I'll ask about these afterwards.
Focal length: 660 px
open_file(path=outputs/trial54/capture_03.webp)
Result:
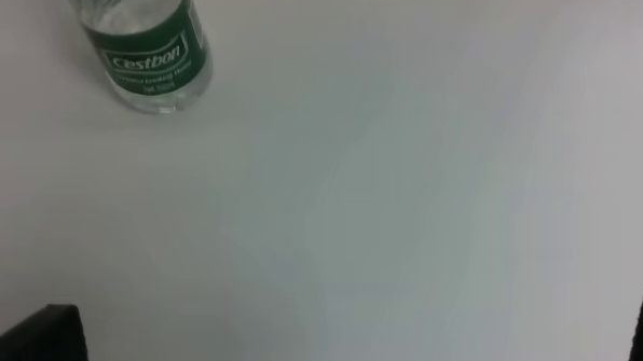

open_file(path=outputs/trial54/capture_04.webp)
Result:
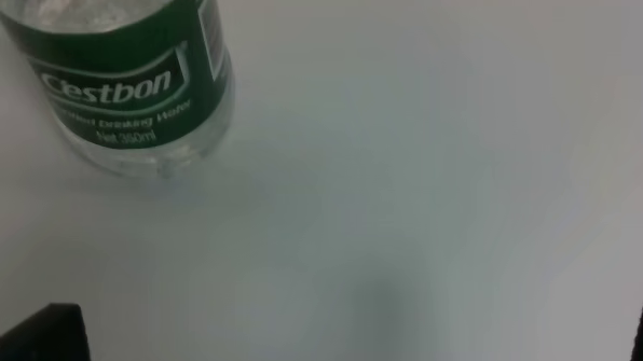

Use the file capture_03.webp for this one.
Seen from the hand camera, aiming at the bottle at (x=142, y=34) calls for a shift up.
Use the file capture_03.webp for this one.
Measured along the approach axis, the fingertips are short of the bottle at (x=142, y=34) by 21.7 centimeters.
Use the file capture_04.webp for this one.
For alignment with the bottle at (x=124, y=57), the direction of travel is left.
